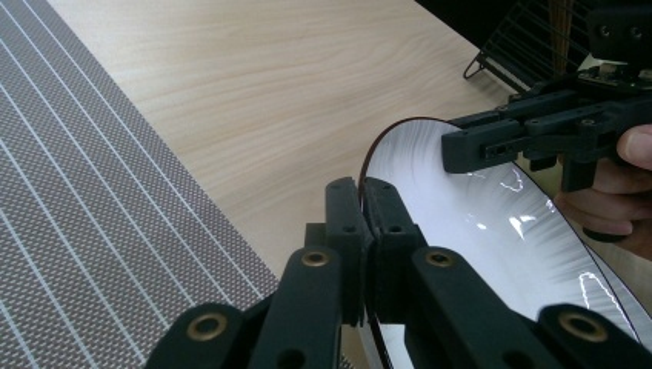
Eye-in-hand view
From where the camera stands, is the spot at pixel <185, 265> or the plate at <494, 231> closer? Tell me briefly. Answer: The spot at pixel <185, 265>, it seems.
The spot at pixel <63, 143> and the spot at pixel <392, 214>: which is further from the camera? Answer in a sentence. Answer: I think the spot at pixel <63, 143>.
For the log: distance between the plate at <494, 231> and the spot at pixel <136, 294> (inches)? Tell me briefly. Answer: Approximately 7.5 inches.
